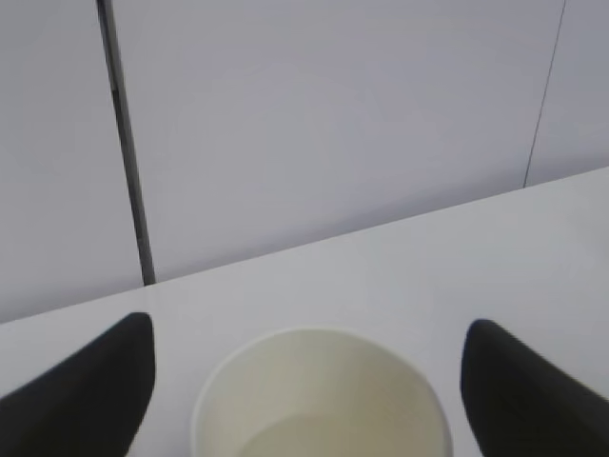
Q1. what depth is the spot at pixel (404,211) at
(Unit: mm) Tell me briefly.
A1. Looks like 447 mm.

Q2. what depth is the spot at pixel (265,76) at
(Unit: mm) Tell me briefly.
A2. Looks like 322 mm.

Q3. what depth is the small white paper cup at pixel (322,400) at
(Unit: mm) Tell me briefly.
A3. Looks like 179 mm.

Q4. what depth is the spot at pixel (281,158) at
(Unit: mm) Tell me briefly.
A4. Looks like 356 mm.

